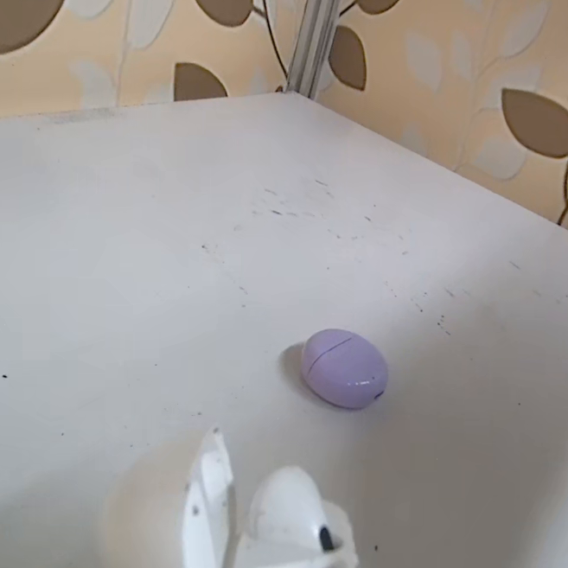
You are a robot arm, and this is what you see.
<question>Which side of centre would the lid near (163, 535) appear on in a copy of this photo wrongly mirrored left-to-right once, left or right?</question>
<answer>right</answer>
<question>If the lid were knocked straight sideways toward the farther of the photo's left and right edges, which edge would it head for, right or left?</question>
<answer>right</answer>
